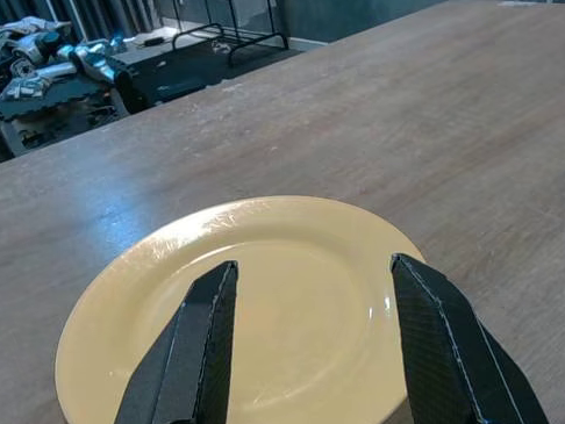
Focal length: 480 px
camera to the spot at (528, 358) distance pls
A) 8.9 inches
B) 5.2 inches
A) 8.9 inches
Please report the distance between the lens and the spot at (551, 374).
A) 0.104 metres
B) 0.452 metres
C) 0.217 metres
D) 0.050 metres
C) 0.217 metres
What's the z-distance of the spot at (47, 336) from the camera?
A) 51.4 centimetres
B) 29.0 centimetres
B) 29.0 centimetres
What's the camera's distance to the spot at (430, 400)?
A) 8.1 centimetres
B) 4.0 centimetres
A) 8.1 centimetres
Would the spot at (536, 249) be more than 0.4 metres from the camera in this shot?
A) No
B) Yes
A) No
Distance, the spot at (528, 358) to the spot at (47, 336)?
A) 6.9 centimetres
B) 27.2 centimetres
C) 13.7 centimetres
B) 27.2 centimetres
